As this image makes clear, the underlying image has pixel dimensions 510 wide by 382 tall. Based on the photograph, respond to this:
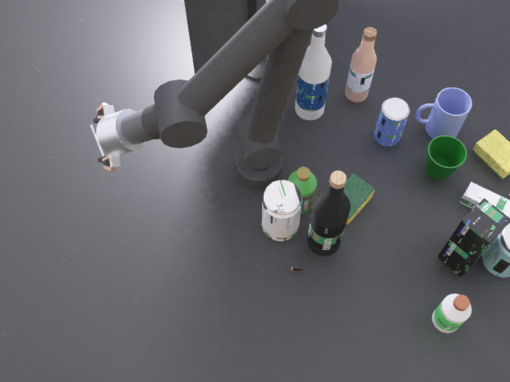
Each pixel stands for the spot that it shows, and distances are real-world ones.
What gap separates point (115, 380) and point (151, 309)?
0.164 metres

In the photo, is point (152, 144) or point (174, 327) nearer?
point (174, 327)

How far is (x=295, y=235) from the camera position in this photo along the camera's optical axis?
1445 mm

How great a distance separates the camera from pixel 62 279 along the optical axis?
1.398 m

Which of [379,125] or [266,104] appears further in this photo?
[379,125]

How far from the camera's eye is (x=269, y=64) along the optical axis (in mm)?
1181

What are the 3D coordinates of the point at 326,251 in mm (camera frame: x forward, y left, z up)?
(1393, -159, -134)

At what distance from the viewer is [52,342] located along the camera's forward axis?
1332 mm

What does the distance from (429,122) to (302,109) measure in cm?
31.6

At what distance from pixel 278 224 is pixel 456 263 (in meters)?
0.402

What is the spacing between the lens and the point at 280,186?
1.339 meters

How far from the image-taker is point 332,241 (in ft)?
4.425

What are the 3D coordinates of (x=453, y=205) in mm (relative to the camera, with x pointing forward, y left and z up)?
(1480, -472, -35)

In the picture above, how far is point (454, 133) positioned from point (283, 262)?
0.539 meters

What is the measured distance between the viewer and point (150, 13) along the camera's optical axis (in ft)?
5.806

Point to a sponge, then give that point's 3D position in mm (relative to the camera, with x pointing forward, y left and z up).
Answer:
(494, 153), at (1502, -577, 91)

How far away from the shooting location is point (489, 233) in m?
1.230

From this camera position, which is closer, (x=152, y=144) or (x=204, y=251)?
(x=204, y=251)
